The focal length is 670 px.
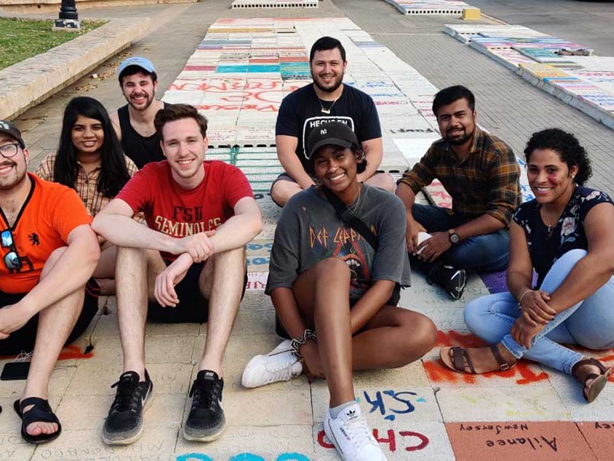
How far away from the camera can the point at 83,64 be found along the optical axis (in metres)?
10.7

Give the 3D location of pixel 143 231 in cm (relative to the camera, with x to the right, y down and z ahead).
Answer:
(-76, 1, 309)

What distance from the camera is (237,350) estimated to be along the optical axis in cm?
347

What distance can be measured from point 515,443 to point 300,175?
2.47 m

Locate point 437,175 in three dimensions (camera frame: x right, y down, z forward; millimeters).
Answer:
(834, -349, 4372)

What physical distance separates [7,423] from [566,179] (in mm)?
2773

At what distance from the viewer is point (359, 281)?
3227 millimetres

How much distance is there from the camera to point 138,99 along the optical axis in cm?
454

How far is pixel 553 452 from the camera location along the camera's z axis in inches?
107

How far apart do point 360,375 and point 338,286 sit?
61 cm

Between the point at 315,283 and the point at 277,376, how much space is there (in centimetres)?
49

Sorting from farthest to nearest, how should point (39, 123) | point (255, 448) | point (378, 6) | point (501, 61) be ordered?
1. point (378, 6)
2. point (501, 61)
3. point (39, 123)
4. point (255, 448)

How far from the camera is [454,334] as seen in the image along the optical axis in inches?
144

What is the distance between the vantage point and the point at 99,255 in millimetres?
3278

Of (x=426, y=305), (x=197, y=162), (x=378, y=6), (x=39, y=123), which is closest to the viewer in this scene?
(x=197, y=162)

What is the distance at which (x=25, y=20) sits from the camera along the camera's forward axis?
15.9 metres

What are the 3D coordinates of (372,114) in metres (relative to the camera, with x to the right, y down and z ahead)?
(0.46, -0.82, 4.82)

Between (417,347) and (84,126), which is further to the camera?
(84,126)

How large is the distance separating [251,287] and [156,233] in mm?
1201

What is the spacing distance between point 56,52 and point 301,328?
9390mm

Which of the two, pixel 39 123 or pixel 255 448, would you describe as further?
pixel 39 123

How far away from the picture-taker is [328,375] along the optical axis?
9.22 ft
